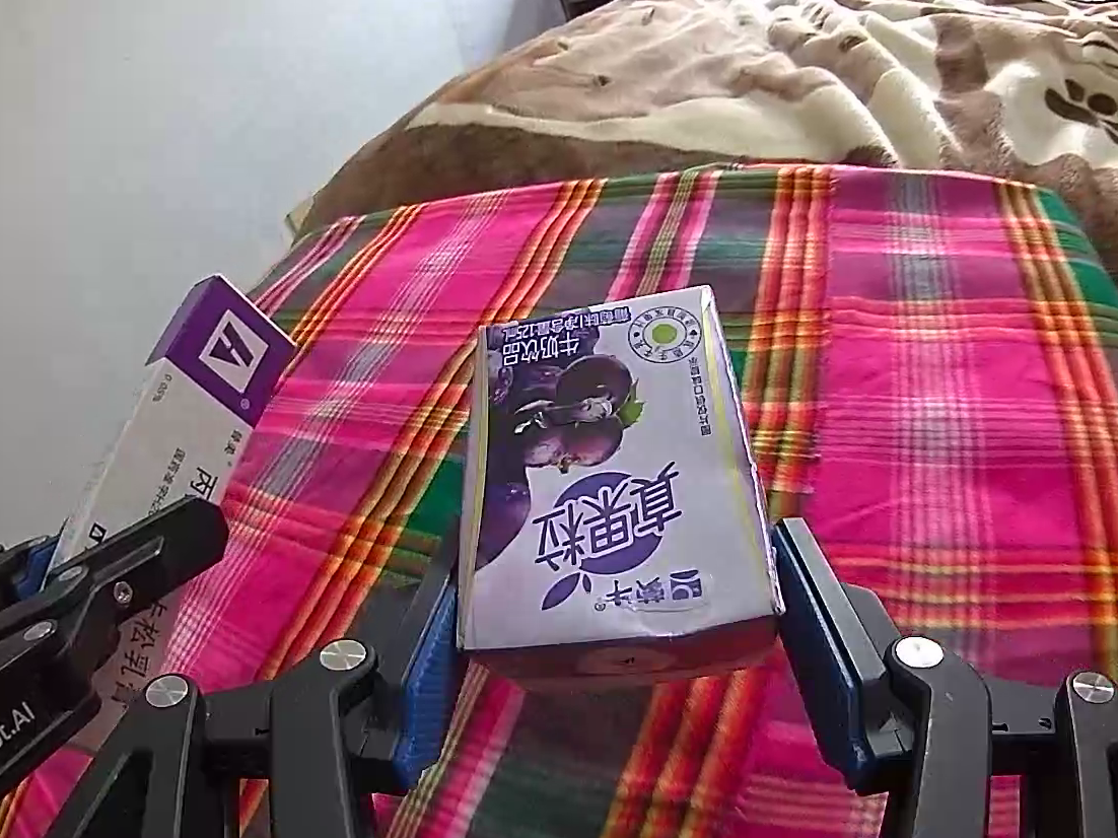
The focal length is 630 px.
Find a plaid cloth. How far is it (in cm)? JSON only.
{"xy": [954, 399], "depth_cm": 20.6}
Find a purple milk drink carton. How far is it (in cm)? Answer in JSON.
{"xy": [616, 546], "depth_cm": 9.5}
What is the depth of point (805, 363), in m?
0.239
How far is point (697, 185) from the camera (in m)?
0.356
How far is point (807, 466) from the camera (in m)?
0.204
